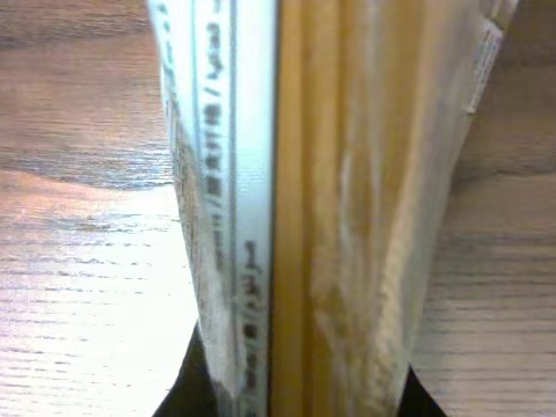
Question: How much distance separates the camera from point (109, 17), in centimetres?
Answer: Roughly 9.2 centimetres from the viewpoint.

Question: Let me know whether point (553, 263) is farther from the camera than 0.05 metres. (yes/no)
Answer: Yes.

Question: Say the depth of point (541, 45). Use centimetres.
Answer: That's 8.0 centimetres.

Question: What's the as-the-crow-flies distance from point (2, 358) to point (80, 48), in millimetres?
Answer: I get 109 millimetres.

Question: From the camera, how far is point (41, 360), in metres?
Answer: Looks like 0.134 metres.

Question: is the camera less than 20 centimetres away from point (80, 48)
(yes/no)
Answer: Yes.

